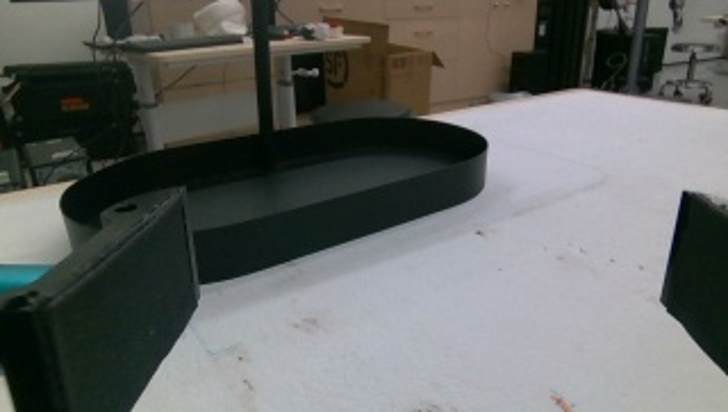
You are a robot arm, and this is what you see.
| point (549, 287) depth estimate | 24.4 cm |
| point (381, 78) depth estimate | 231.6 cm |
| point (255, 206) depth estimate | 34.9 cm |
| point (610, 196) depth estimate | 34.9 cm |
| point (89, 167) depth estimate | 155.4 cm |
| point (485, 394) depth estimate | 18.2 cm |
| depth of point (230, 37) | 162.3 cm |
